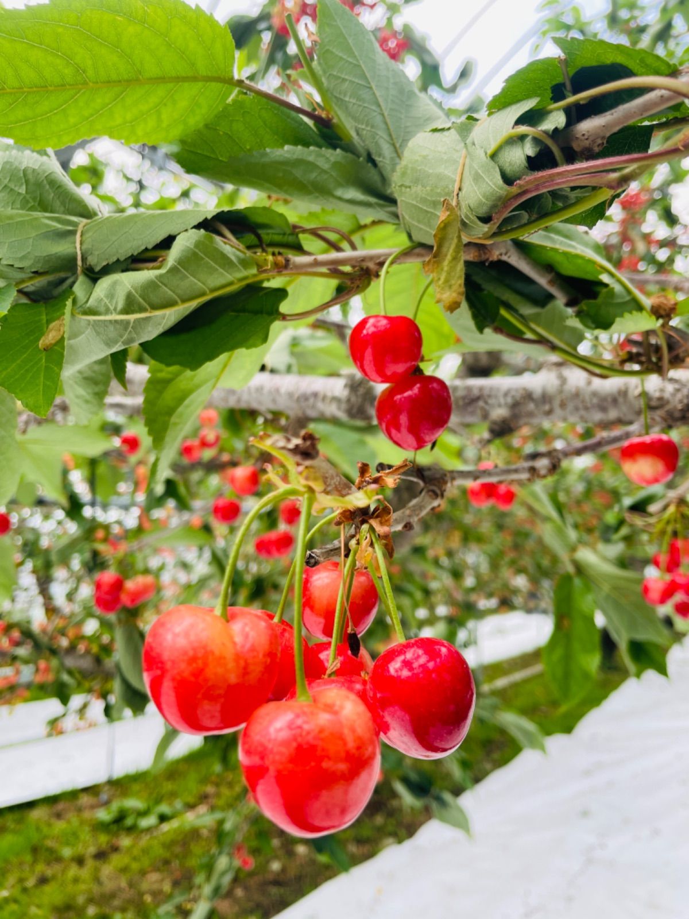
distance from camera to the cherry at 310,762?
=> 13.1cm
Which one's nearer, the cherry stem at 300,597 or the surface at 83,74?
=> the cherry stem at 300,597
Tell me the distance from the viewpoint to the pair of cherries at 408,385.
=> 19.7cm
Estimate the real-world distance between the pair of cherries at 408,385 and the cherry stem at 300,597.
=> 7.5cm
If I drew a straight line from the cherry at 310,762 to the green leaf at 154,296, how long would it be?
=> 10.8cm
Estimate how far from the lens the green leaf at 154,296 is.
=> 17.4cm
What depth does the camera see the surface at 154,18 at?
=> 16.7cm
